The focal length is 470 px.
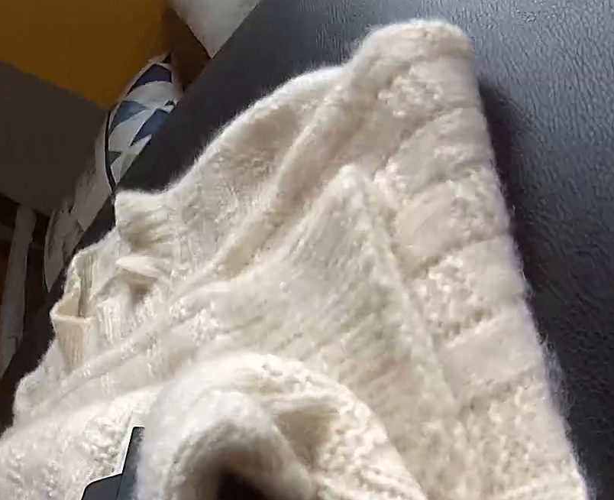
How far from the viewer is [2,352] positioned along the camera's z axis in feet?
2.466

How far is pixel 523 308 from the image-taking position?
88 mm

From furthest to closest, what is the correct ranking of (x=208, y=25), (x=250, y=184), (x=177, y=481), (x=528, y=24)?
1. (x=208, y=25)
2. (x=250, y=184)
3. (x=528, y=24)
4. (x=177, y=481)

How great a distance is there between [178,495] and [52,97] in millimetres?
912

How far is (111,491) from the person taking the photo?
8.1 centimetres

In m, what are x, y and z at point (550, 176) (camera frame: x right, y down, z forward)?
(0.053, -0.017, 0.091)

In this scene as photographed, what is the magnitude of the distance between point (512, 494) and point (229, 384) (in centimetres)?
6.4

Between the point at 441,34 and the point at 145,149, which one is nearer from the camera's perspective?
the point at 441,34

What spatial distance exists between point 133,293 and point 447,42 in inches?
6.11

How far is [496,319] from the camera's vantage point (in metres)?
0.090

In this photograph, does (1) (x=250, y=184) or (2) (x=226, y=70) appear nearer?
(1) (x=250, y=184)

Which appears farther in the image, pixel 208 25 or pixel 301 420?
pixel 208 25

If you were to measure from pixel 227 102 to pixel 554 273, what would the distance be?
171 mm

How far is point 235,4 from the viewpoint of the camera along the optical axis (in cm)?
49.5

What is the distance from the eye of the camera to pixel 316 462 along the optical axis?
0.086 meters

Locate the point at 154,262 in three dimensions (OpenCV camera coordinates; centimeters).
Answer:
(-6.3, 0.5, 18.8)

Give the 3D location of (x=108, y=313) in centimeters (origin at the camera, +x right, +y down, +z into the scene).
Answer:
(-8.9, 2.8, 19.7)

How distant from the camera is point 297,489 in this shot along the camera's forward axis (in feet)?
0.268

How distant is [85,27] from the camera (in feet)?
2.263

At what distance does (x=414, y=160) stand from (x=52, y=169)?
994mm

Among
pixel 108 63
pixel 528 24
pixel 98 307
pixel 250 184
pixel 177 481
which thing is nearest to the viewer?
pixel 177 481

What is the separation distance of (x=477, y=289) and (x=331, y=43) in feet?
0.363

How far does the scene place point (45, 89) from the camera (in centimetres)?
76.7
